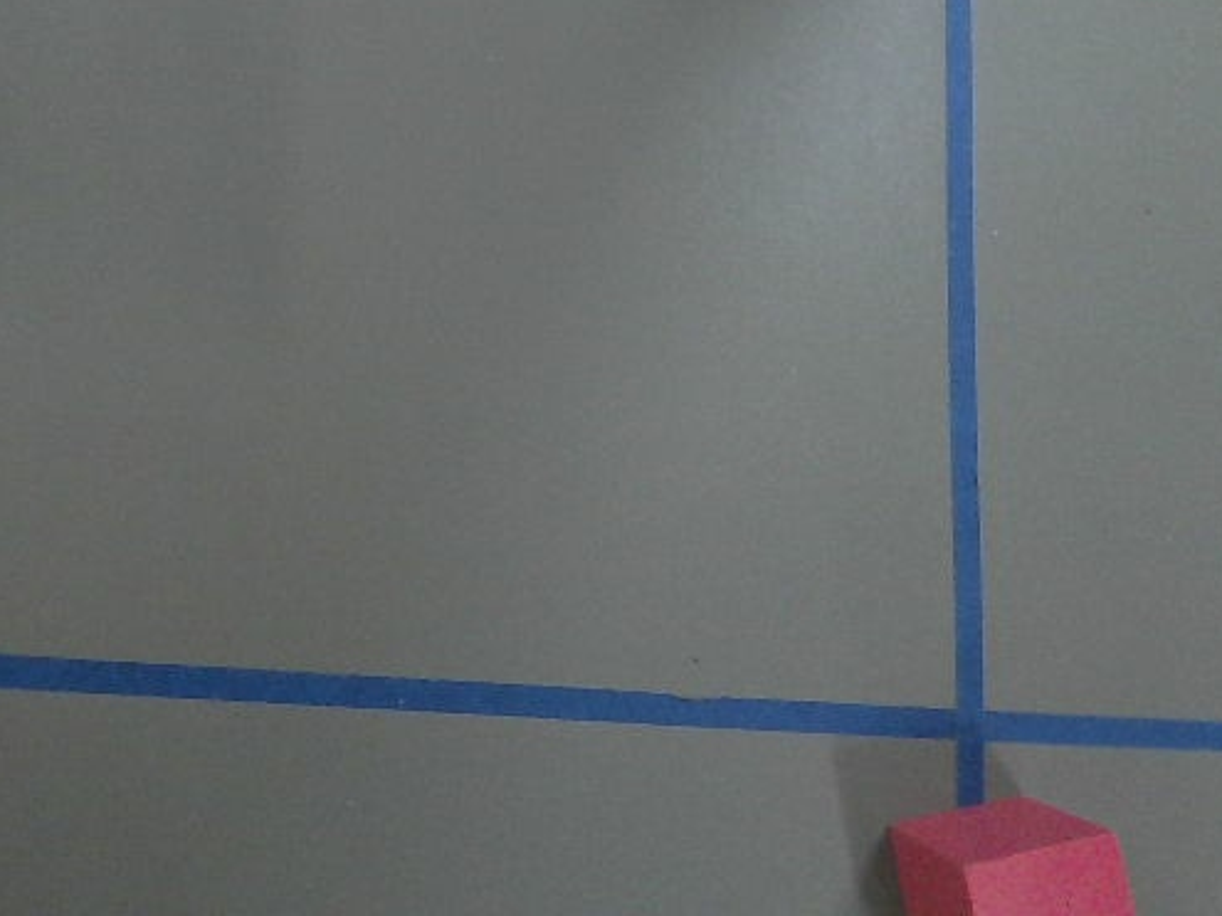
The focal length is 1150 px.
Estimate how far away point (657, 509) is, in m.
0.38
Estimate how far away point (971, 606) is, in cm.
39.2
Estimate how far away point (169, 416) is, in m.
0.37
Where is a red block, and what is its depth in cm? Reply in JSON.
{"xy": [1018, 855], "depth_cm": 33.1}
